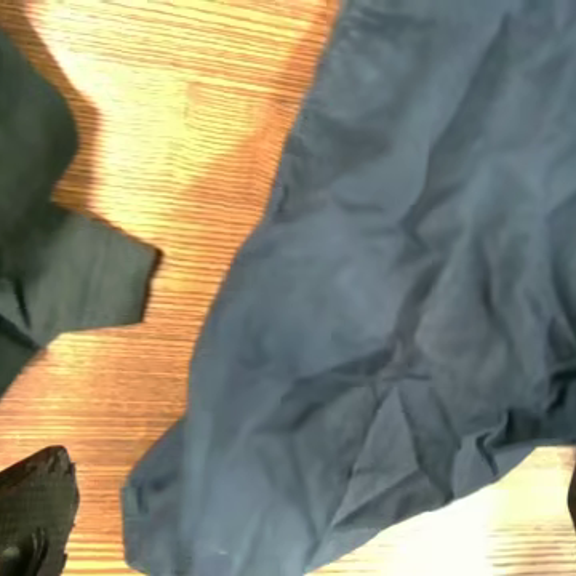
In 3D, how far are the fingertips from the black cloth at x=535, y=271? Use cm.
It measures 21.0 cm.
